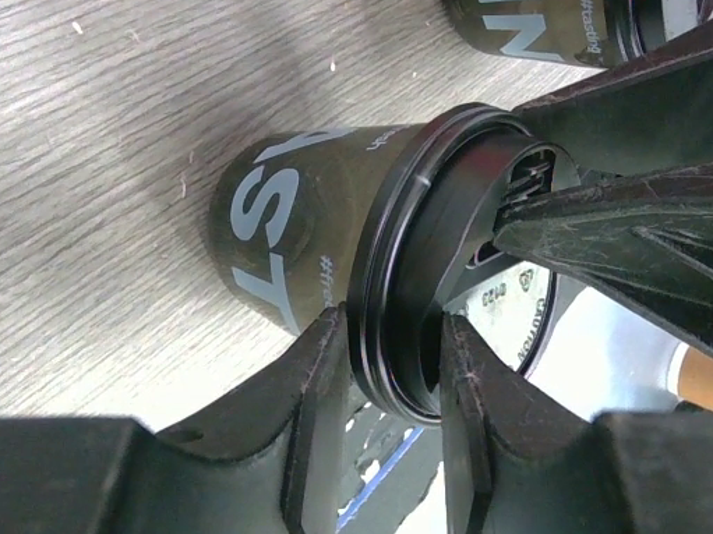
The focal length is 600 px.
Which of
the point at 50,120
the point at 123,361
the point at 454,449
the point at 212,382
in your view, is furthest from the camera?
the point at 212,382

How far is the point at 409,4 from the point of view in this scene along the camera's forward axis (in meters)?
0.26

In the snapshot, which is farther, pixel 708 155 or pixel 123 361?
pixel 123 361

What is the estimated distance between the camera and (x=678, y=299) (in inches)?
6.05

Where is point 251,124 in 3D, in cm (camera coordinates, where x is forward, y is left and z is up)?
(21.5, 3.6, 5.0)

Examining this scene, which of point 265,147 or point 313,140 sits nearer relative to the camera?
point 313,140

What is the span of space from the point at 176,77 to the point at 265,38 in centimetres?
3.8

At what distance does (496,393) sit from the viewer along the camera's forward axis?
9.0cm

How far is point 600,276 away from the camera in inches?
6.10

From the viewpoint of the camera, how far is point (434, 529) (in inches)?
14.19

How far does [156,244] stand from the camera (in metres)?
0.20

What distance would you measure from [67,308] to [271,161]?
0.244 feet

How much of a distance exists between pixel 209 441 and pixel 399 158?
8.5 cm

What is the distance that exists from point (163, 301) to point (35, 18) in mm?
91

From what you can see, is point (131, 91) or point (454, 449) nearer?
point (454, 449)

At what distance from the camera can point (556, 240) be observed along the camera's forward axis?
0.488ft

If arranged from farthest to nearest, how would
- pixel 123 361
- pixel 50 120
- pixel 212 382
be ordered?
pixel 212 382
pixel 123 361
pixel 50 120

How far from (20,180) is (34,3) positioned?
0.152 feet

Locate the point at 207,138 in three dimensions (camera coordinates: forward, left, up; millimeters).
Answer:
(204, 49, 43)

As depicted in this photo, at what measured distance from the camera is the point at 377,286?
0.14m

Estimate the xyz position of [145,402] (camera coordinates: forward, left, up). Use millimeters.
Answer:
(210, 71, -46)

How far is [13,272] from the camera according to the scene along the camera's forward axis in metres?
0.17

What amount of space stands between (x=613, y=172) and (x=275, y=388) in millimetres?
137
